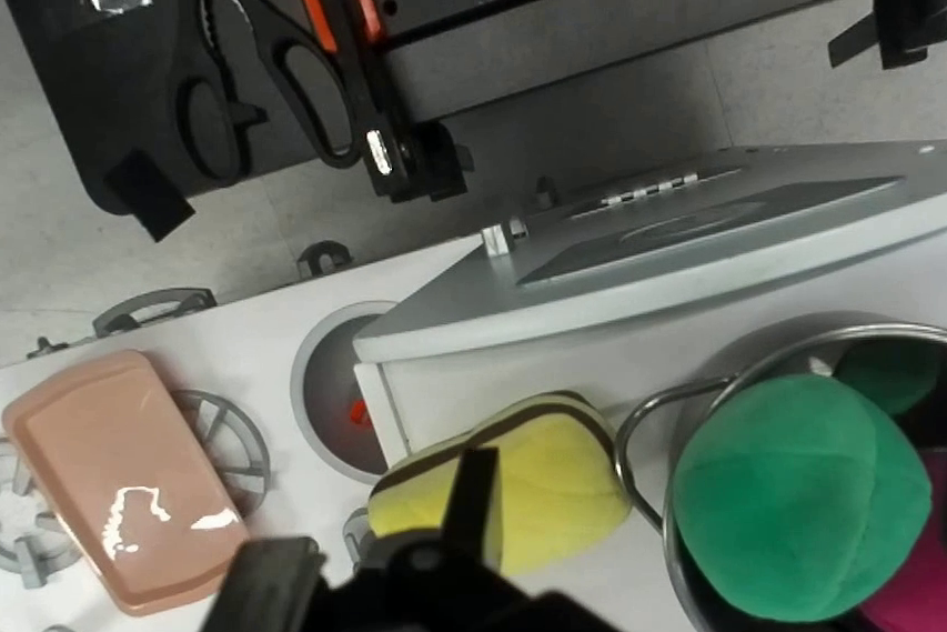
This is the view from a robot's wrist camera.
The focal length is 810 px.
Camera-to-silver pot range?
~22.1 centimeters
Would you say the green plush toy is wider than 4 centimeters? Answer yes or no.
yes
